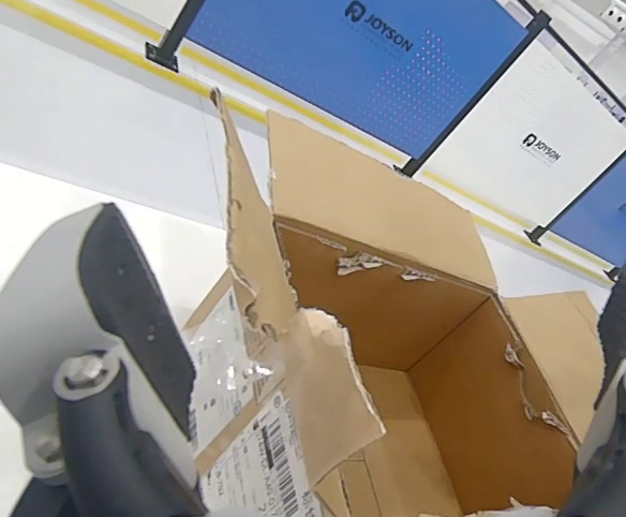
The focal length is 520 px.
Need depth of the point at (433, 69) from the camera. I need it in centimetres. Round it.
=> Looks like 244 centimetres.
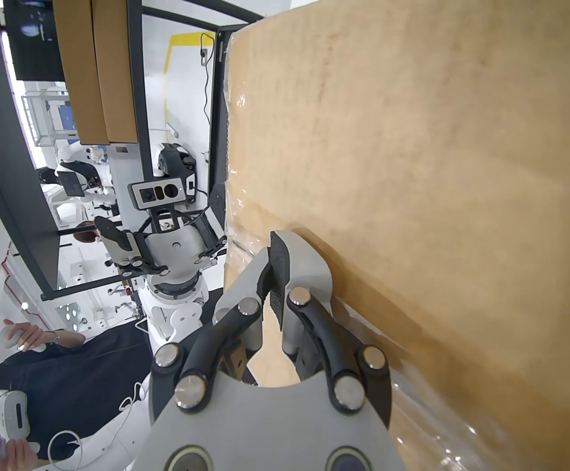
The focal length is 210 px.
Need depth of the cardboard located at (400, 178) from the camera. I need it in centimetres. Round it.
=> Looks like 8 centimetres.
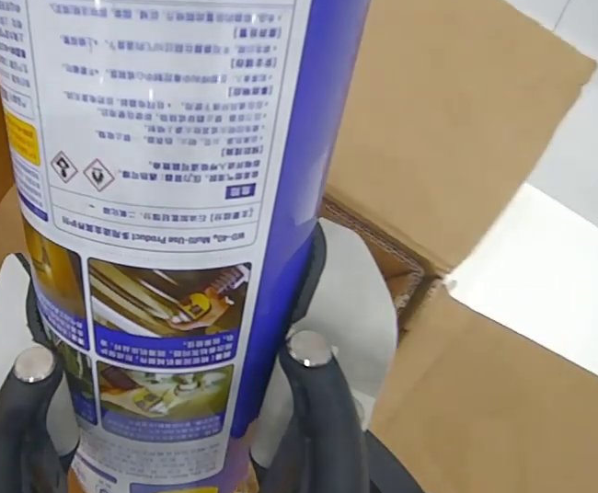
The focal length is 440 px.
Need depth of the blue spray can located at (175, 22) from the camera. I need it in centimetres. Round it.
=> Looks like 5 centimetres.
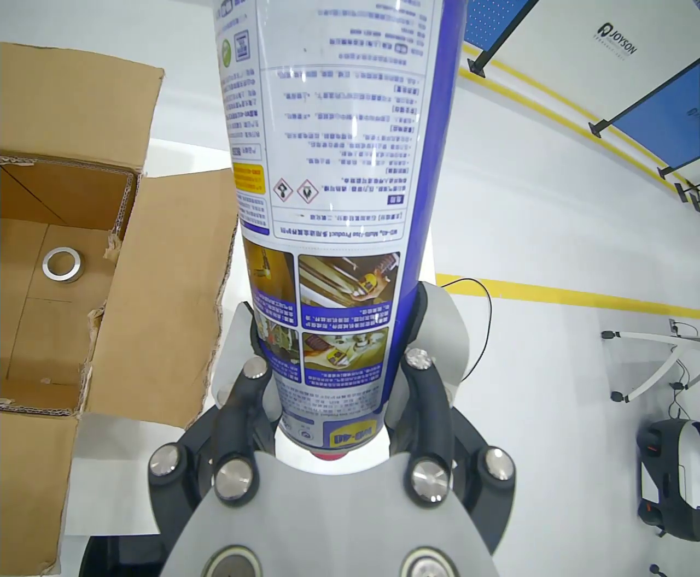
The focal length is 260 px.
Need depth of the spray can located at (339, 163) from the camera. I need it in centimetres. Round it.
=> Looks like 6 centimetres.
